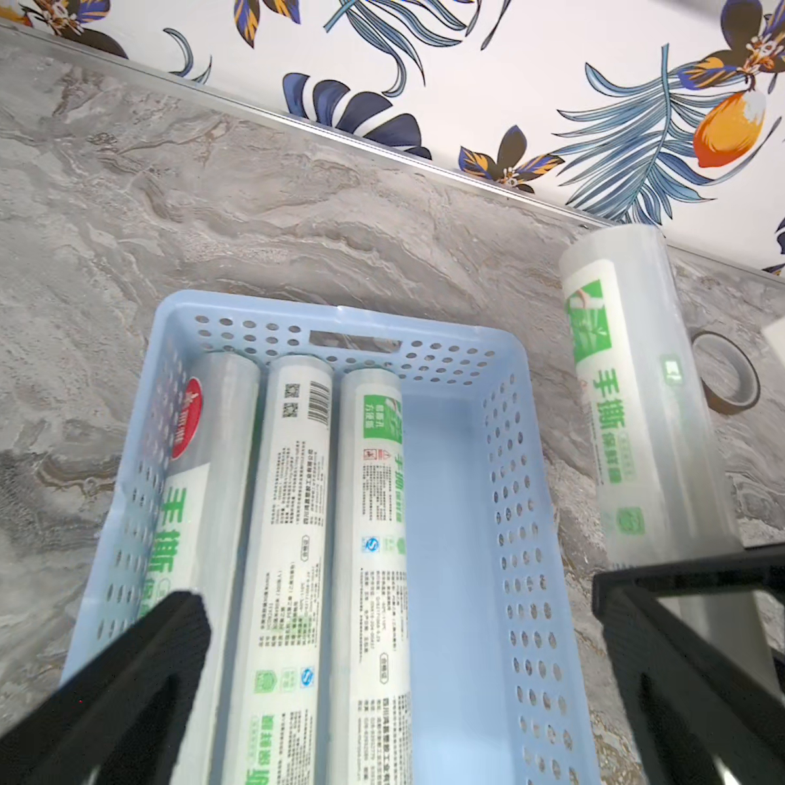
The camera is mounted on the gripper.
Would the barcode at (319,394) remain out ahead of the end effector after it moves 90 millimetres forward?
Yes
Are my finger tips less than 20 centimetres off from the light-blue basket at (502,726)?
No
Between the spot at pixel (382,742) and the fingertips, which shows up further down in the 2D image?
The spot at pixel (382,742)
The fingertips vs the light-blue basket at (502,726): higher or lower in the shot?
Higher
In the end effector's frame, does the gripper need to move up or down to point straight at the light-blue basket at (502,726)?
Down
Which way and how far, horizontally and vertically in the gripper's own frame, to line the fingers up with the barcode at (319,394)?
Left 6.2 centimetres, down 6.5 centimetres
